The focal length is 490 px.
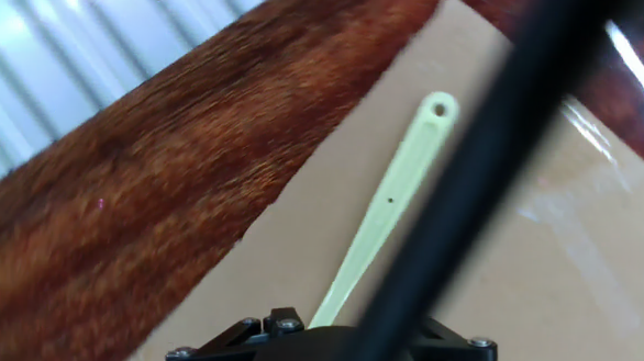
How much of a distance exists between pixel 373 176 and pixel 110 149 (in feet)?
0.602

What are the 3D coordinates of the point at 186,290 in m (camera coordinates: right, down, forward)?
(-0.094, 0.076, 0.346)

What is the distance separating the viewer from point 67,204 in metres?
0.348

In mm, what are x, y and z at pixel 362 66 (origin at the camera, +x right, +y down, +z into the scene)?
(28, -81, 352)

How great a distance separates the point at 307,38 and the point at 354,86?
0.154 feet

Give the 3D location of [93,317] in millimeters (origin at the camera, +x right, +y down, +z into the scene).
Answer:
(-157, 94, 345)

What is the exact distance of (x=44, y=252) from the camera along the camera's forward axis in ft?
1.137

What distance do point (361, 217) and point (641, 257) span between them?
204mm

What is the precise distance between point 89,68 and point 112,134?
0.158 ft

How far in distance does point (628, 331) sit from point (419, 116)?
8.50 inches

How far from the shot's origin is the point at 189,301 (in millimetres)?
346

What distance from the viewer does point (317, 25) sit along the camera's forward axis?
0.352 m

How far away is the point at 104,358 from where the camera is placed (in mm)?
344

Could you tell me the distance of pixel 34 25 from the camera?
351 millimetres

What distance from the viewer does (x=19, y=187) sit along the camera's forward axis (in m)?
0.348

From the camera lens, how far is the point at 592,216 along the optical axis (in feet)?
1.148

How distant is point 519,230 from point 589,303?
0.073m

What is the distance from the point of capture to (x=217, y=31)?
0.352 m
